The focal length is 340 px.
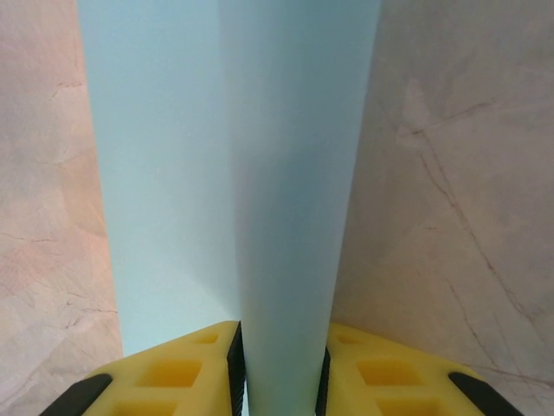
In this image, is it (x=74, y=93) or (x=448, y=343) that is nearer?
(x=448, y=343)

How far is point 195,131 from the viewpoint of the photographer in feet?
0.276

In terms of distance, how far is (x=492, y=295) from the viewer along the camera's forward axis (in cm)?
6.7

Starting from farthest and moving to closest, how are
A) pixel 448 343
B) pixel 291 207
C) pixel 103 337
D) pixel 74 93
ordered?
pixel 103 337, pixel 74 93, pixel 448 343, pixel 291 207

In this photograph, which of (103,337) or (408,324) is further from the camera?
(103,337)

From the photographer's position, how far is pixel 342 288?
83 millimetres

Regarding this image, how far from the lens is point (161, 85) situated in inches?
3.31

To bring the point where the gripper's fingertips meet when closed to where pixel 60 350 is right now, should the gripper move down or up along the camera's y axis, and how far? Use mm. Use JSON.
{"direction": "down", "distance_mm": 40}

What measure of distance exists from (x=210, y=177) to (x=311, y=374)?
52 millimetres

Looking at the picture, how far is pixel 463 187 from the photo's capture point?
0.062 metres

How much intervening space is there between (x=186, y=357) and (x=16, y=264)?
14.4 centimetres

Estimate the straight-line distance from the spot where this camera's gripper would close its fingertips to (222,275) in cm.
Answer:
2.4

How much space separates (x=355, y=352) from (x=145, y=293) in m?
0.080

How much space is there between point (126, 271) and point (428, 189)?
0.102m

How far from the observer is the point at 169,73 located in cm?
8.2

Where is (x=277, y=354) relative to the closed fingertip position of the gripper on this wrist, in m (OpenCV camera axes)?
(-0.001, -0.007, -0.027)

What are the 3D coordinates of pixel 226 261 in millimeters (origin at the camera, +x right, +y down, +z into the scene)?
(-13, 15, 96)

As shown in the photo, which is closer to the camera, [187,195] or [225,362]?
[225,362]

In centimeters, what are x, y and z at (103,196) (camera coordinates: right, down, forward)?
(-5.6, -0.4, 11.1)

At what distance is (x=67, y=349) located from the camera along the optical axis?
0.174 m

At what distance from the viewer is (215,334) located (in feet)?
0.263

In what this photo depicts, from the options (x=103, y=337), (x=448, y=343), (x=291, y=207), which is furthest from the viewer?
(x=103, y=337)

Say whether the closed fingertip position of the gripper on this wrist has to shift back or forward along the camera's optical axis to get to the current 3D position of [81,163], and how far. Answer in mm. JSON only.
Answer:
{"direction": "forward", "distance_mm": 19}

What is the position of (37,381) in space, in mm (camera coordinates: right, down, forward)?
(-148, 109, 213)

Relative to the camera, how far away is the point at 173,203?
9.7 centimetres
